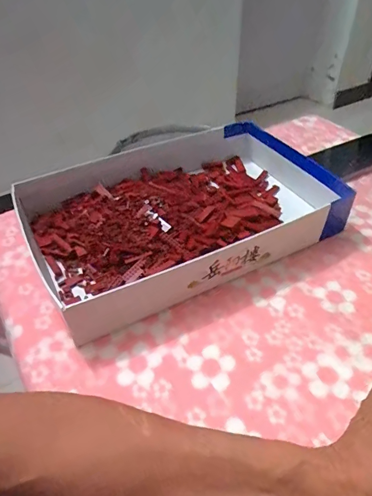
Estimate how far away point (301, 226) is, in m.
0.47
